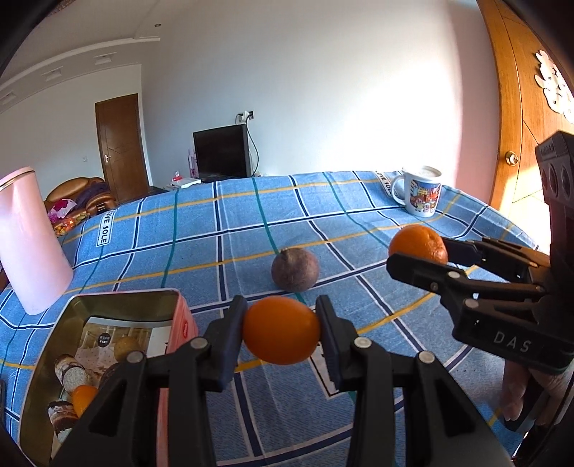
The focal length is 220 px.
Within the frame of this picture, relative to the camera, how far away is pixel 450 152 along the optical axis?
0.773 meters

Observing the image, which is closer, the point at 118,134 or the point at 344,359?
the point at 344,359

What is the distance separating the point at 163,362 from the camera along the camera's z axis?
67mm

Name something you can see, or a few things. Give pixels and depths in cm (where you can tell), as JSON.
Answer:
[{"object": "yellow fruit", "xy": [126, 347]}, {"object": "printed mug", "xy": [420, 196], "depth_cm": 37.6}, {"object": "brown-purple round fruit", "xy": [295, 269], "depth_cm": 21.1}, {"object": "pink kettle", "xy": [29, 241]}, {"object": "open pink tin", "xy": [179, 323], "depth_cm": 14.8}]

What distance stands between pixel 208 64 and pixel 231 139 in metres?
1.023

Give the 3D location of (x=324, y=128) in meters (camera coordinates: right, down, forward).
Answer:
(0.270, -0.719, 1.193)

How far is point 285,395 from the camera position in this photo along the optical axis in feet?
0.435

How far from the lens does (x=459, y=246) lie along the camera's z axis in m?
0.125

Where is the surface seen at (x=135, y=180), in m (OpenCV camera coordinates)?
(-2.807, -1.263, 3.425)

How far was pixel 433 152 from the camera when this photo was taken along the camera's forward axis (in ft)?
2.743

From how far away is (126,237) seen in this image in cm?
32.1

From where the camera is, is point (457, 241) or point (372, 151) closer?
point (457, 241)

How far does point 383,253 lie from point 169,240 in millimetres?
330

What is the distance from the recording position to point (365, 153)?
1106 mm

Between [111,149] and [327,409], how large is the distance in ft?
14.818

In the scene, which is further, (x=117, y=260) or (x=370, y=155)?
(x=370, y=155)

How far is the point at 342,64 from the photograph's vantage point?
2.954 feet

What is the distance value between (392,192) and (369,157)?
0.820m
